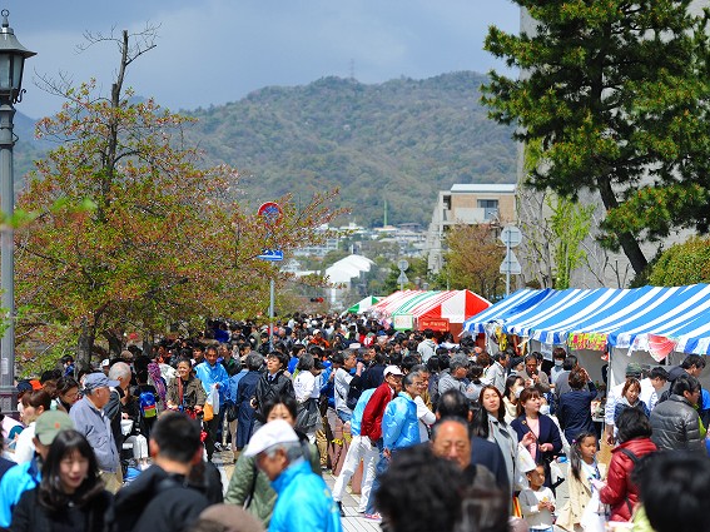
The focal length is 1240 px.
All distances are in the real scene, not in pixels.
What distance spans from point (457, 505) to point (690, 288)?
52.1 feet

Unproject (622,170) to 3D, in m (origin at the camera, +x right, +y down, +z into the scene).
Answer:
(6.32, -2.24, 29.33)

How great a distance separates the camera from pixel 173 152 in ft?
69.1

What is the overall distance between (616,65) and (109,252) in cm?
1552

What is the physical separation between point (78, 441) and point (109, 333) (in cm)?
1721

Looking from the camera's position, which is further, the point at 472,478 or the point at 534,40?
the point at 534,40

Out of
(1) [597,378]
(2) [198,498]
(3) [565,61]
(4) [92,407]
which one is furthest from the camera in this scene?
(3) [565,61]

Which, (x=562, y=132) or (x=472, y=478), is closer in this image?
(x=472, y=478)

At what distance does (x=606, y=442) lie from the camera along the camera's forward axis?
1338 centimetres

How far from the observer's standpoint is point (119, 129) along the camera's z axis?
67.5 ft

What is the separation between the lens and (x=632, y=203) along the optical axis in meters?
27.6

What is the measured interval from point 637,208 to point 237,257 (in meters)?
10.9

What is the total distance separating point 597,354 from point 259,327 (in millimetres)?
19359

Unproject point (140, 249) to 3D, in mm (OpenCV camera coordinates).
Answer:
(-3228, -245, 18780)

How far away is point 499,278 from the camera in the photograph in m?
72.6

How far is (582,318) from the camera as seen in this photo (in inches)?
897

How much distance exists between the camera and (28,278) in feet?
59.7

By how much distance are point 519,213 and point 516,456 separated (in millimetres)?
39314

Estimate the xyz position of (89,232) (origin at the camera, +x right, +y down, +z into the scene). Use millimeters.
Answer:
(-3942, -502, 18502)

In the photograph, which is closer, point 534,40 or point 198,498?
point 198,498

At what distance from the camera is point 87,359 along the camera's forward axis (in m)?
19.5

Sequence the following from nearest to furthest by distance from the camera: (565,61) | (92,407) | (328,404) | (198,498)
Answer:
(198,498)
(92,407)
(328,404)
(565,61)

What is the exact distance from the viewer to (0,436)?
23.5 feet
